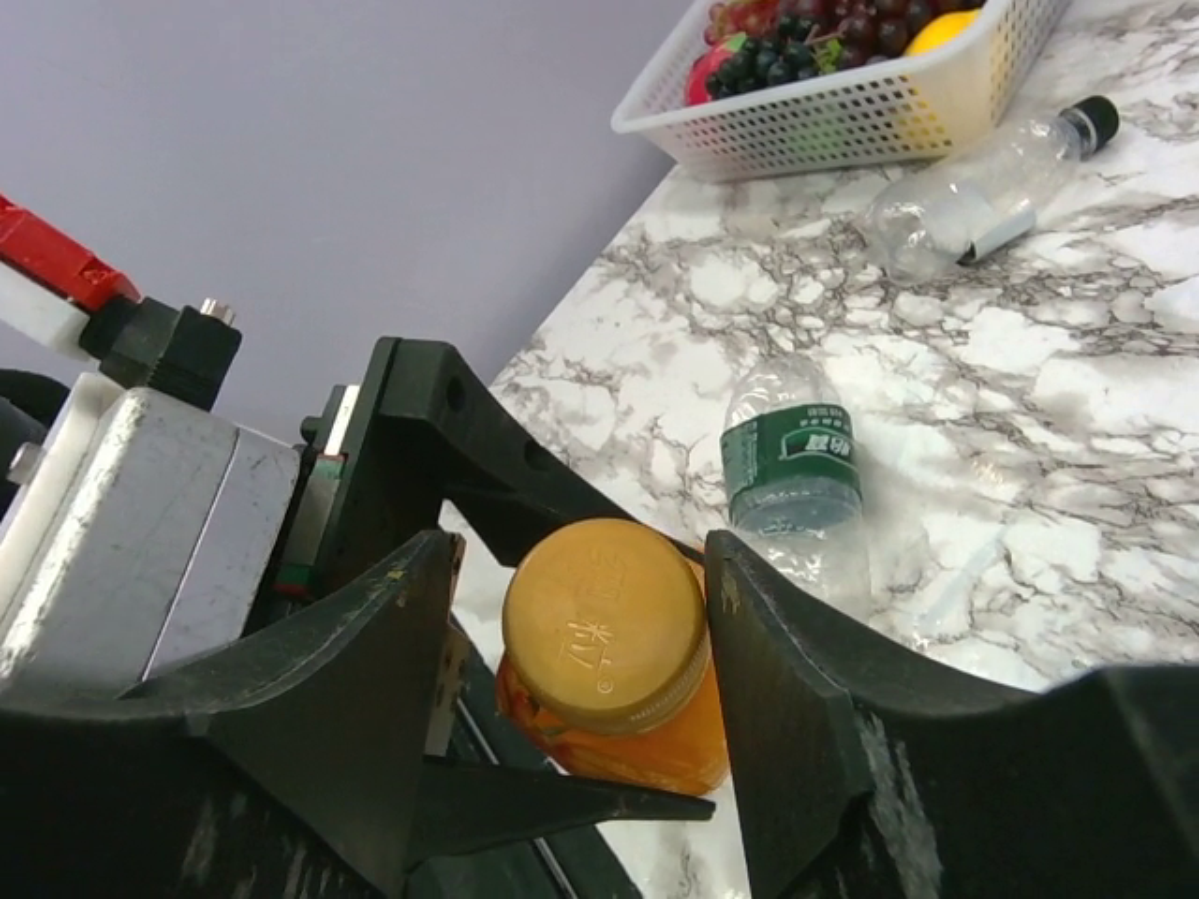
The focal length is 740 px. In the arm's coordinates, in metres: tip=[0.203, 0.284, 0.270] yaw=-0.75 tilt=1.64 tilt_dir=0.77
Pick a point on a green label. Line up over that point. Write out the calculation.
Green label: pixel (797, 478)
Where the gripper would land: (574, 550)
Offset right in the picture ≈ -0.007 m (measured in the arm's xy plane; from this camera angle, the point appears right of the landing spot)
Offset up in the picture ≈ 0.171 m
Picture right, in the arm's axes = (cos(yaw), sin(yaw)) = (cos(-0.75), sin(-0.75)) = (0.732, -0.682)
Picture up, in the arm's axes = (-sin(yaw), cos(yaw)) = (0.682, 0.732)
Move = offset right × picture right + offset up × picture up = -0.007 × (0.732, -0.682) + 0.171 × (0.682, 0.732) = (0.111, 0.130) m
Target = tip + move = (0.203, 0.284) + (0.111, 0.130) = (0.314, 0.414) m
Distance to move = √(0.111² + 0.130²) = 0.171 m
Already lined up (within 0.02 m)? 0.171 ≥ 0.02, so no
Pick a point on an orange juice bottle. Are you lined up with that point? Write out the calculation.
Orange juice bottle: pixel (647, 748)
Where the gripper would land: (574, 550)
Offset right in the picture ≈ -0.012 m (measured in the arm's xy plane; from this camera angle, the point appears right of the landing spot)
Offset up in the picture ≈ -0.022 m
Picture right, in the arm's axes = (cos(yaw), sin(yaw)) = (cos(-0.75), sin(-0.75)) = (0.732, -0.682)
Picture up, in the arm's axes = (-sin(yaw), cos(yaw)) = (0.682, 0.732)
Move = offset right × picture right + offset up × picture up = -0.012 × (0.732, -0.682) + (-0.022) × (0.682, 0.732) = (-0.024, -0.008) m
Target = tip + move = (0.203, 0.284) + (-0.024, -0.008) = (0.179, 0.276) m
Distance to move = √((-0.024)² + (-0.008)²) = 0.025 m
Lined up (within 0.02 m)? 0.025 ≥ 0.02, so no
